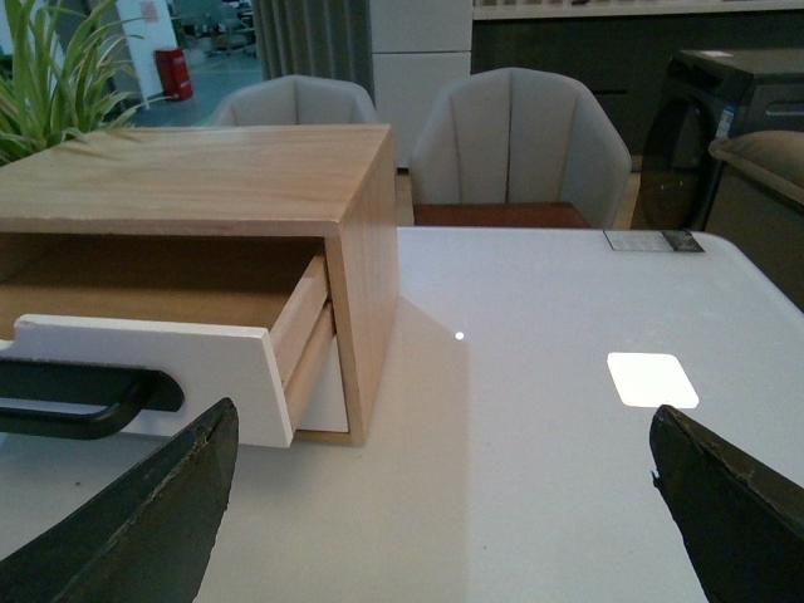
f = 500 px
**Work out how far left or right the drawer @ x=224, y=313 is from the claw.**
Left: 14.9 cm

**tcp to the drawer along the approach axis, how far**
26.1 cm

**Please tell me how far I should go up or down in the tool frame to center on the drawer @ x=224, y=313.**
Down: 13.1 cm

